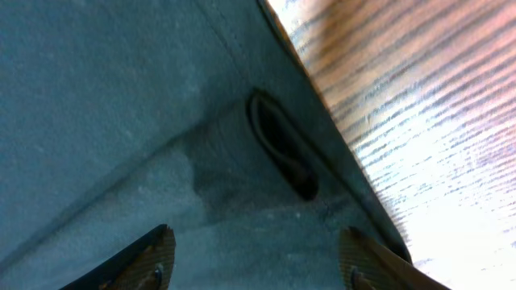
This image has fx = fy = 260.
<question>L/R offset to the black fabric at (133, 155) from the tips? Measure in meters. Roughly is fine.</question>
<answer>Looks like 0.06 m to the left.</answer>
<question>How much approach distance remains between the fingertips and the black fabric at (133, 155)? Measure in meters. Roughly is fine.</question>
<answer>It's 0.05 m.</answer>
<question>Looking through the gripper camera, what's the vertical distance between the gripper's aim line and the black fabric at (133, 155)? Measure in meters. Roughly is fine.</question>
<answer>The black fabric at (133, 155) is 0.01 m up.</answer>
